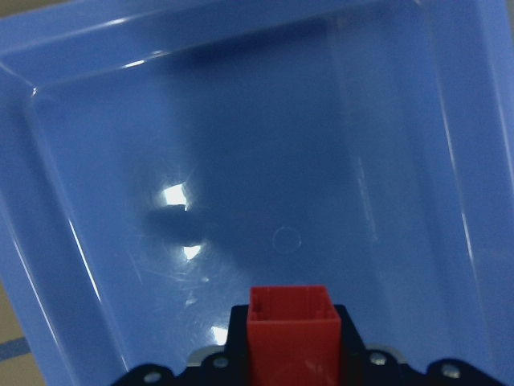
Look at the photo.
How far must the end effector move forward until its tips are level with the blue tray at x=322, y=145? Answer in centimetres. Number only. 4.3
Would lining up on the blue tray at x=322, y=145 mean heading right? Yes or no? yes
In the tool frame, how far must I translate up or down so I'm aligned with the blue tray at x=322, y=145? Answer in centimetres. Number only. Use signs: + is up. 7.9
